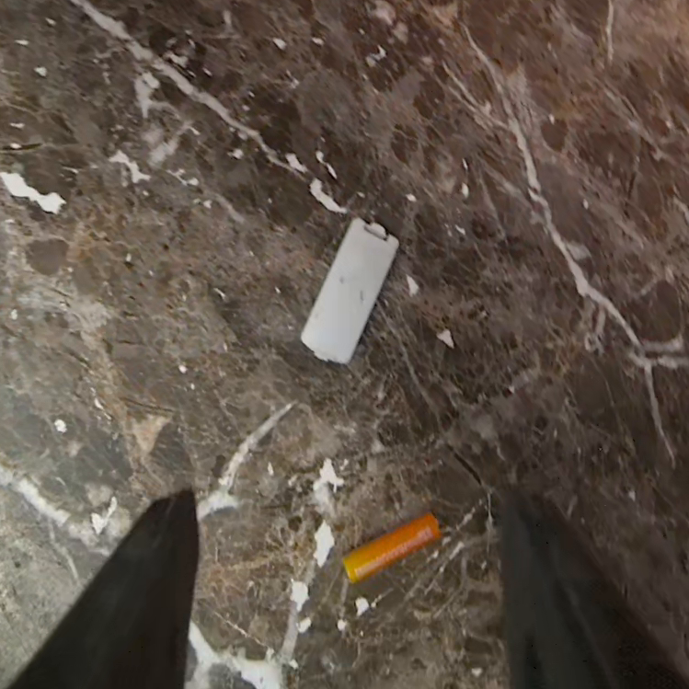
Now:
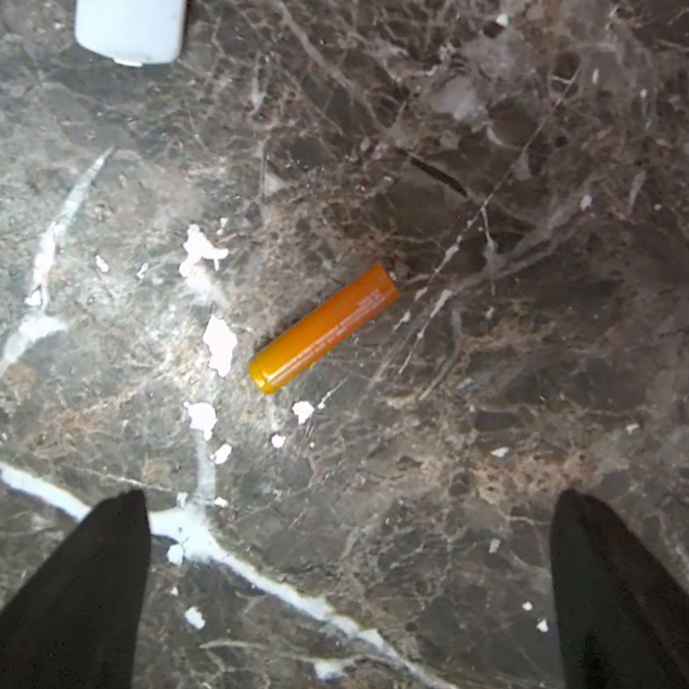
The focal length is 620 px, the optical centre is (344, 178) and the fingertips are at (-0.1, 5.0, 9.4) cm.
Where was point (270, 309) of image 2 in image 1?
[358, 526]
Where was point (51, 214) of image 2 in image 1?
[252, 430]
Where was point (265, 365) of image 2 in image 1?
[349, 564]
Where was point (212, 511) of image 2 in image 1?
[286, 669]
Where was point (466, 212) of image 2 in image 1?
[479, 494]
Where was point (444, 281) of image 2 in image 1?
[461, 536]
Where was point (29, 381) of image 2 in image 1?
[202, 536]
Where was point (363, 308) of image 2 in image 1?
[417, 539]
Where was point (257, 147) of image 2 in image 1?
[374, 423]
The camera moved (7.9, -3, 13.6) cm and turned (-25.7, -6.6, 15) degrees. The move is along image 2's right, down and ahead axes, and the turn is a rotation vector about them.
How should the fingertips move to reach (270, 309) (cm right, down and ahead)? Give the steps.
Same point in image 1: (358, 526)
Lens distortion: small
Without the rotation = (358, 526) rotated by (25.7, 6.6, -15) degrees = (470, 200)
Parallax in x = 470 − 270 = 200 px
Pixels from centre = 470 − 344 = 126 px
Depth = (focal length × move right − pixels from centre × move ahead) / parallax = (620 × 7.9 − 126 × 13.6) / 200 = (4898 − 1713.6) / 200 = 3184.4 / 200 = 15.9 cm
Right of the camera ≈ -1.9 cm
Down from the camera ≈ 3.1 cm
Offset = (right, down, depth) − fingertips = (-1.9, 3.1, 15.9) − (-0.1, 5.0, 9.4) = (-1.8, -1.9, 6.5) cm
Between the fingers? no
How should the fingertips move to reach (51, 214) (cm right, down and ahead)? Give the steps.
Same point in image 1: (252, 430)
Lens distortion: small
Without the rotation = (252, 430) rotated by (25.7, 6.6, -15) degrees = (356, 146)
Parallax in x = 356 − 51 = 305 px
Pixels from centre = 356 − 344 = 12 px
Depth = (focal length × move right − pixels from centre × move ahead) / parallax = (620 × 7.9 − 12 × 13.6) / 305 = (4898 − 163.2) / 305 = 4734.8 / 305 = 15.5 cm
Right of the camera = (x − centre x) × depth / focal length = (51 − 344) × 15.5 / 620 = -7.3 cm
Down from the camera = (y − centre y) × depth / focal length = (214 − 178) × 15.5 / 620 = 0.9 cm
Offset = (right, down, depth) − fingertips = (-7.3, 0.9, 15.5) − (-0.1, 5.0, 9.4) = (-7.2, -4.1, 6.1) cm
Between the fingers? no
